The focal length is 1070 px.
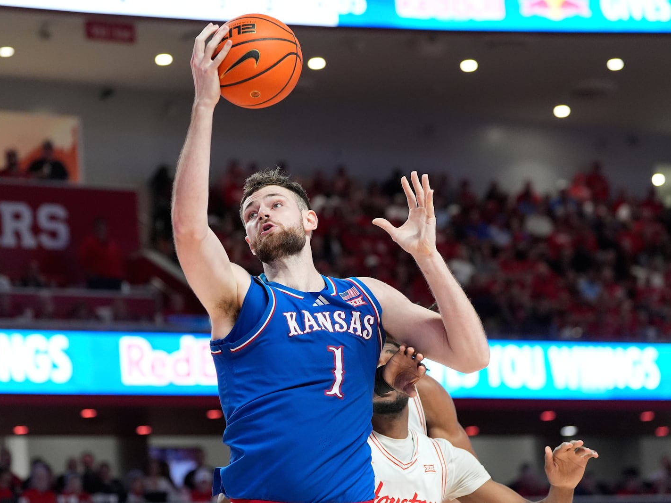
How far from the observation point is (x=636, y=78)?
20.5 m

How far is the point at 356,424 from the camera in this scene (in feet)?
12.1

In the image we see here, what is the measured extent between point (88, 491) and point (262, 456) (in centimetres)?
941

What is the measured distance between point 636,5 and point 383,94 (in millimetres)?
7473

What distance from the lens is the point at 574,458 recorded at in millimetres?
4394

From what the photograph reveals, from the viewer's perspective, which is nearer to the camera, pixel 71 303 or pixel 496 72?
pixel 71 303

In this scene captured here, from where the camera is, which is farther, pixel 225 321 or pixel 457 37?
pixel 457 37

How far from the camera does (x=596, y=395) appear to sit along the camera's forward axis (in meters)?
14.9

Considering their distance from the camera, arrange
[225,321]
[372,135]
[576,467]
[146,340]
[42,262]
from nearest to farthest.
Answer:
[225,321], [576,467], [146,340], [42,262], [372,135]

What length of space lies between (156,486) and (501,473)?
31.1ft

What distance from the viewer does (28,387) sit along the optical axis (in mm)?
12498

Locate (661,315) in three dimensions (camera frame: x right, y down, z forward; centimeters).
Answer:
(542, 107, 1774)

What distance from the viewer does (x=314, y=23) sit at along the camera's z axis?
1394 centimetres

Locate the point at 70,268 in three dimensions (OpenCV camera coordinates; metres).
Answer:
(-4.08, 0.26, 16.47)

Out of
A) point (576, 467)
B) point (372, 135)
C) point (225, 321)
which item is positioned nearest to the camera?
point (225, 321)

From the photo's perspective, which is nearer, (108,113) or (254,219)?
(254,219)

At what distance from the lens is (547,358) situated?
48.6ft

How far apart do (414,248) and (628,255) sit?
17400 millimetres

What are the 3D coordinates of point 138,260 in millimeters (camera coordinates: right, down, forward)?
(-3064, 140, 16682)

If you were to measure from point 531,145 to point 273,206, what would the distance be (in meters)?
20.6

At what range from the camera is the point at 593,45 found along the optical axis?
18636 millimetres

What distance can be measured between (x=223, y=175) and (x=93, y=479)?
8.62 m

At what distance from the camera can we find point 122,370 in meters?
13.1
